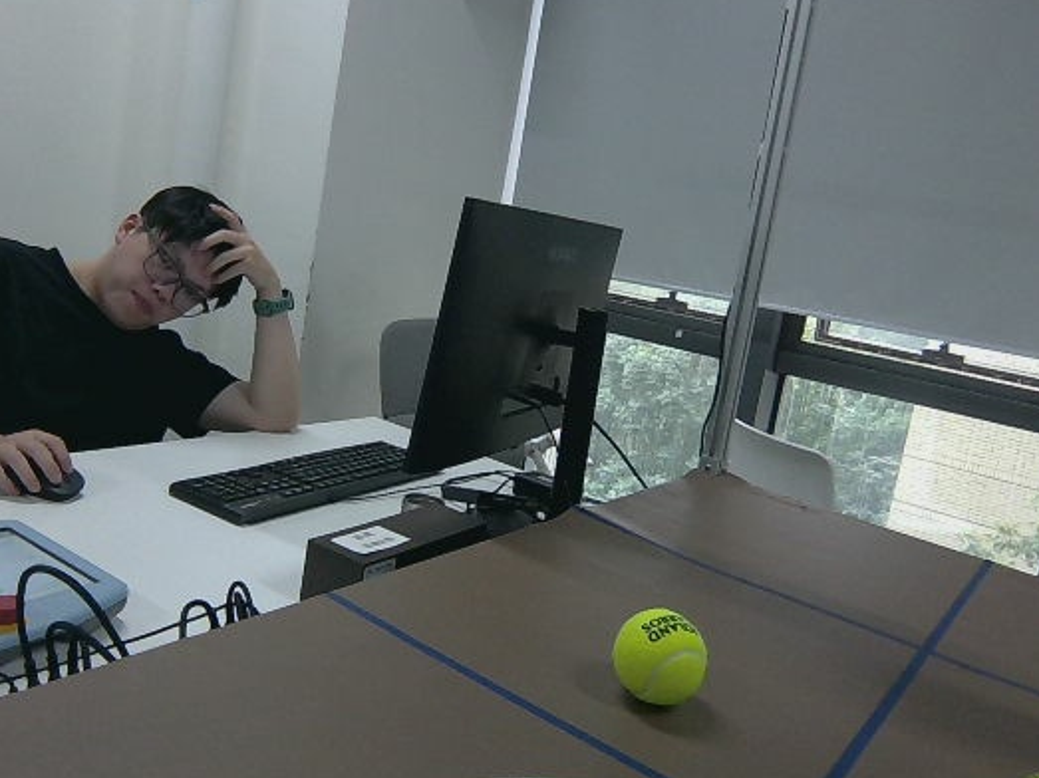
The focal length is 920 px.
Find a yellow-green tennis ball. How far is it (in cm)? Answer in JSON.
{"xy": [658, 649], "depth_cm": 66.3}
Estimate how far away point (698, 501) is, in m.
1.237
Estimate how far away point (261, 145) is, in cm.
240.4
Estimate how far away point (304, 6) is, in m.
2.312
